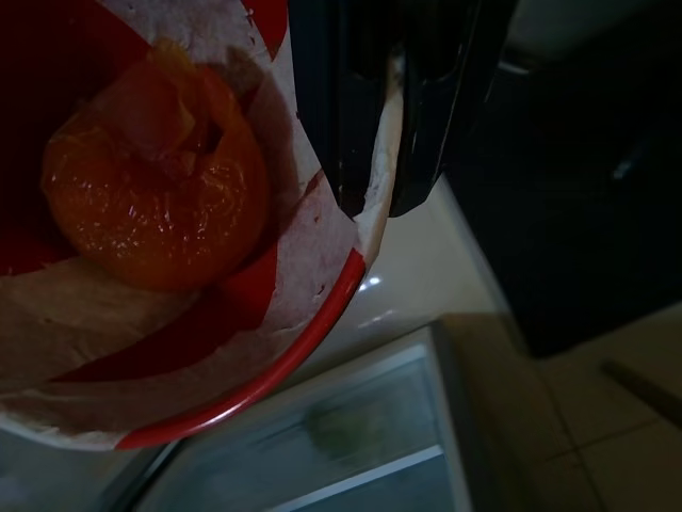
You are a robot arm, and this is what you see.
Depth estimate for the spot at [156, 190], please. A rough figure will do.
Answer: Close to 14 cm.
Depth estimate for the spot at [265, 104], please. A rough figure will do.
Answer: Close to 17 cm.
Depth estimate for the spot at [169, 374], please. A rough figure will do.
Answer: Close to 16 cm.
Depth estimate for the spot at [432, 325], please. A rough figure will do.
Answer: Close to 71 cm.
Depth estimate for the spot at [421, 348], please. A rough figure will do.
Answer: Close to 66 cm.
Depth estimate for the spot at [169, 219], please. A rough figure will do.
Answer: Close to 14 cm.
